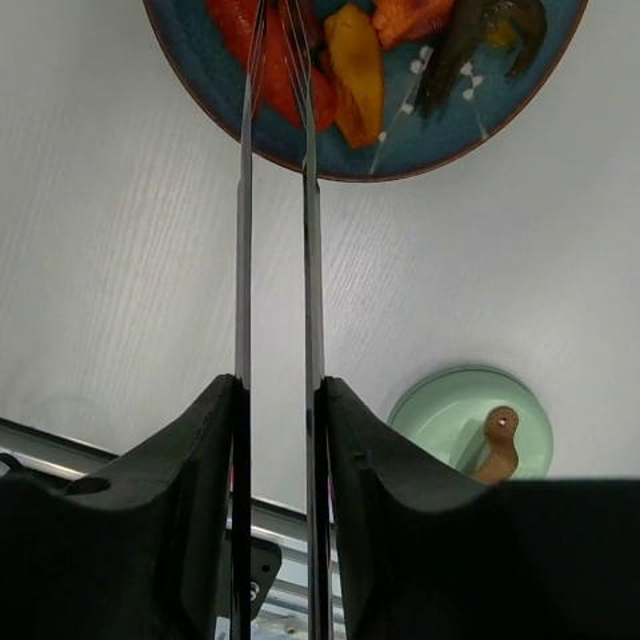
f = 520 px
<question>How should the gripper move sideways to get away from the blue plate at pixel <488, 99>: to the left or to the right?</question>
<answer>left</answer>
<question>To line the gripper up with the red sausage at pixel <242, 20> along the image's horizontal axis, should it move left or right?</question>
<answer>left</answer>
